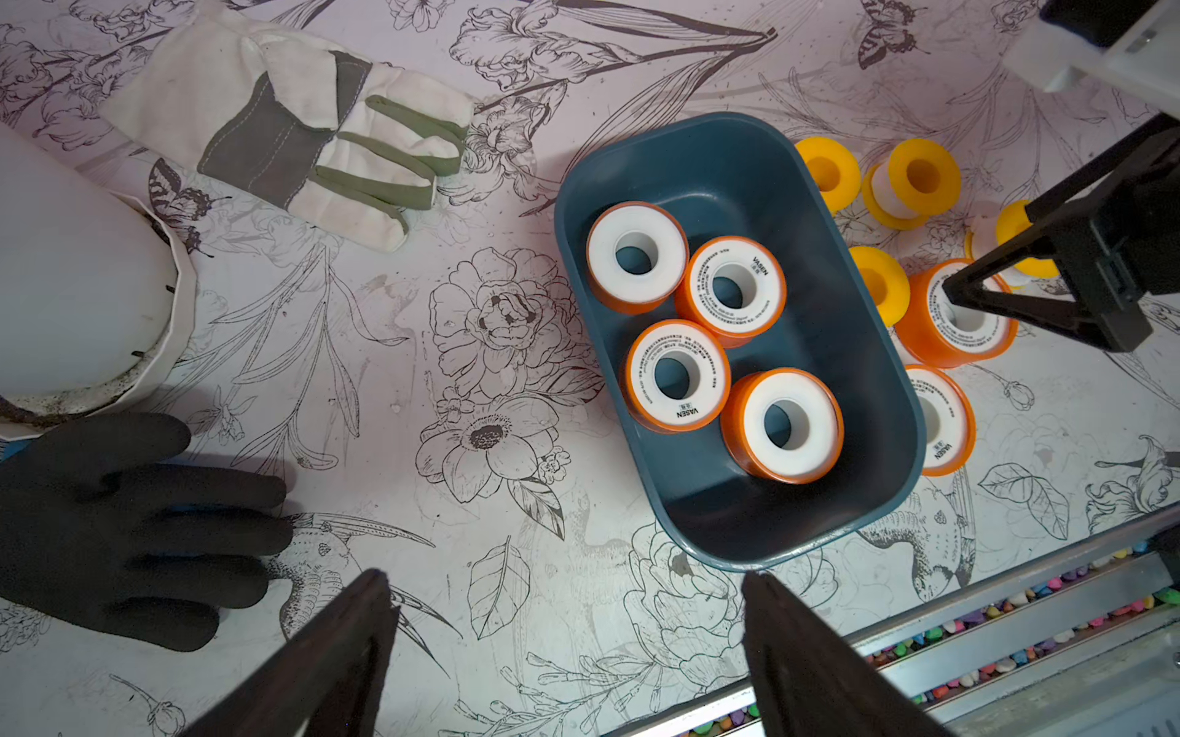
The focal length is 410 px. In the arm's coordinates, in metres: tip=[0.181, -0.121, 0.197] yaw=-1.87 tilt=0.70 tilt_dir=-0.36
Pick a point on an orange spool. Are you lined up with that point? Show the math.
Orange spool: pixel (948, 336)
Where the gripper would land, going straight down: (555, 508)
Error right in the image ≈ 0.275 m
Error up in the image ≈ 0.109 m
Image right, in the arm's axes = (cos(yaw), sin(yaw)) = (cos(-1.87), sin(-1.87)) = (-0.295, -0.956)
Image up, in the arm's axes = (-sin(yaw), cos(yaw)) = (0.956, -0.295)
Move = error right × image right + error up × image up = 0.275 × (-0.295, -0.956) + 0.109 × (0.956, -0.295) = (0.023, -0.295) m
Target = tip + move = (0.181, -0.121) + (0.023, -0.295) = (0.204, -0.416) m
Distance to move = √(0.023² + (-0.295)²) = 0.296 m
Lined up (within 0.02 m)? 0.296 ≥ 0.02, so no
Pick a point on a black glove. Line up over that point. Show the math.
Black glove: pixel (125, 566)
Where the gripper would land, going straight down: (555, 508)
Error right in the image ≈ -0.251 m
Error up in the image ≈ -0.027 m
Image right, in the arm's axes = (cos(yaw), sin(yaw)) = (cos(-1.87), sin(-1.87)) = (-0.295, -0.956)
Image up, in the arm's axes = (-sin(yaw), cos(yaw)) = (0.956, -0.295)
Move = error right × image right + error up × image up = -0.251 × (-0.295, -0.956) + (-0.027) × (0.956, -0.295) = (0.048, 0.248) m
Target = tip + move = (0.181, -0.121) + (0.048, 0.248) = (0.229, 0.127) m
Distance to move = √(0.048² + 0.248²) = 0.253 m
Lined up before the move (within 0.02 m)? 0.253 ≥ 0.02, so no
